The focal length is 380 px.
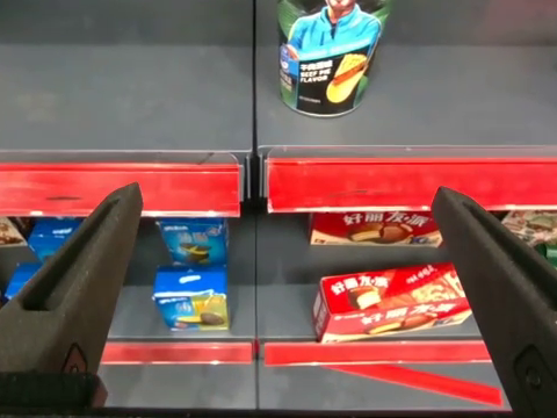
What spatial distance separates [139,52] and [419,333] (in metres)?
0.545

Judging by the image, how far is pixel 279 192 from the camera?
277 mm

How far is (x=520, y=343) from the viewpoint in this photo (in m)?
0.084

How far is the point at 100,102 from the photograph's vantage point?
0.295m

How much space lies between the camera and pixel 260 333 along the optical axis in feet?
1.892

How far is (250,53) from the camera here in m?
0.338

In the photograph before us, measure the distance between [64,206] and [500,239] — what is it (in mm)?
275

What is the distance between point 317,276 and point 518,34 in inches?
16.41

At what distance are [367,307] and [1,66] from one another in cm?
47.9

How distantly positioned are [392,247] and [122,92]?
0.511 metres

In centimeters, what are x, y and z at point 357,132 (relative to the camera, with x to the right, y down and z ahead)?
(5.8, -5.6, 28.4)

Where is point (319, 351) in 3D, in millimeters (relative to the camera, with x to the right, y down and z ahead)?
(61, 217, 585)

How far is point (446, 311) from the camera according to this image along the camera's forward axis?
558 millimetres

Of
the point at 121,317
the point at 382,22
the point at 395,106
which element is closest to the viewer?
the point at 382,22

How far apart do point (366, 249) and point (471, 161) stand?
40.0 centimetres

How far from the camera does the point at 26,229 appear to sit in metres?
0.625

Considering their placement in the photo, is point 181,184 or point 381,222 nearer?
point 181,184

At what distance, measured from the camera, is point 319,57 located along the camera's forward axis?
0.839 feet

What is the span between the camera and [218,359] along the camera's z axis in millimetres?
581

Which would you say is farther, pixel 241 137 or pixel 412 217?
pixel 412 217

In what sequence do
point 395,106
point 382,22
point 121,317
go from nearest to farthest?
point 382,22
point 395,106
point 121,317

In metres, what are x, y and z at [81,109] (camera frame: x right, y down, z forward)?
(-0.154, -0.078, 0.290)

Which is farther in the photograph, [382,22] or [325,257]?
[325,257]
